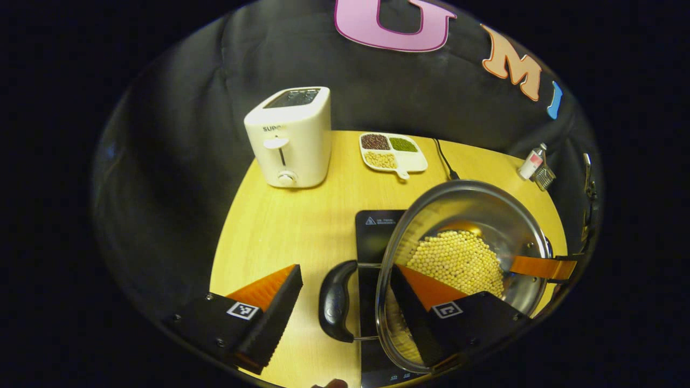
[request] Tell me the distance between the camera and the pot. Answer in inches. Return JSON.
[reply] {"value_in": 7.5}
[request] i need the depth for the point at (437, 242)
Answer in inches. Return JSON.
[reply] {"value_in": 7.6}
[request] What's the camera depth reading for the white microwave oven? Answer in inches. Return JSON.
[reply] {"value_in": null}
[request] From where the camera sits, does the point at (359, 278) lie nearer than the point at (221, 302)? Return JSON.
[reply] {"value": false}
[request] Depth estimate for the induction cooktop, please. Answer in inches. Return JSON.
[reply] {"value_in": 8.4}
